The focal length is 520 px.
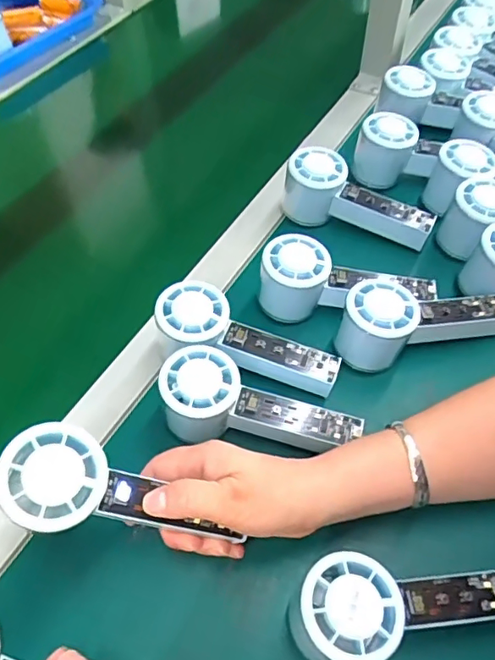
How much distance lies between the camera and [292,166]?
51.5 cm

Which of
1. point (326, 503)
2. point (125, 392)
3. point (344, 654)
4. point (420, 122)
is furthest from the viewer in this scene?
point (420, 122)

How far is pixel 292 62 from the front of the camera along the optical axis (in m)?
0.989

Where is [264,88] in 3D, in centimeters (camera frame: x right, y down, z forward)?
(3.5, -50.2, 110.0)

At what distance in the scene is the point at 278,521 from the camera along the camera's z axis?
1.004 feet

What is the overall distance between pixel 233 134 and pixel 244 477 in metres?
1.178

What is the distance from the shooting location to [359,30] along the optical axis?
926 mm

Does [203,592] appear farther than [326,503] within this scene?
Yes

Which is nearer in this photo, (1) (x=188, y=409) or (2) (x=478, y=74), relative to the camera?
(1) (x=188, y=409)

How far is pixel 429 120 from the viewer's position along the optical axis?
62.6cm

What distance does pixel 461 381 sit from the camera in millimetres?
454

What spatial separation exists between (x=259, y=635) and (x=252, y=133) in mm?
1196

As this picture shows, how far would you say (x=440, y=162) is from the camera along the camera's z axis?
528 mm

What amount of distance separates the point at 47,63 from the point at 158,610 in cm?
74.6

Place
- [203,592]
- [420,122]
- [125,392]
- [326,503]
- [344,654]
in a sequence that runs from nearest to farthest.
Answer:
[344,654] < [326,503] < [203,592] < [125,392] < [420,122]

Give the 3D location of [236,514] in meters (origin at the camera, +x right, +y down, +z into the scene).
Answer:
(-0.006, 0.107, 0.301)

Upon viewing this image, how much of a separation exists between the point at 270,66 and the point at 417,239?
2.180 ft

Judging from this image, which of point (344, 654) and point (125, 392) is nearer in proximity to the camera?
point (344, 654)

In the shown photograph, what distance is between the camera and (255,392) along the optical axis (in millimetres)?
388

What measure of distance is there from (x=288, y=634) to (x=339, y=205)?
0.374 metres

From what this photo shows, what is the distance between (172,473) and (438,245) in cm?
36.3

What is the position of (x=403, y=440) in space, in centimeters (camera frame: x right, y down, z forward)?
(10.3, 7.3, 34.5)

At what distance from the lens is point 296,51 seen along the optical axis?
95.8 centimetres
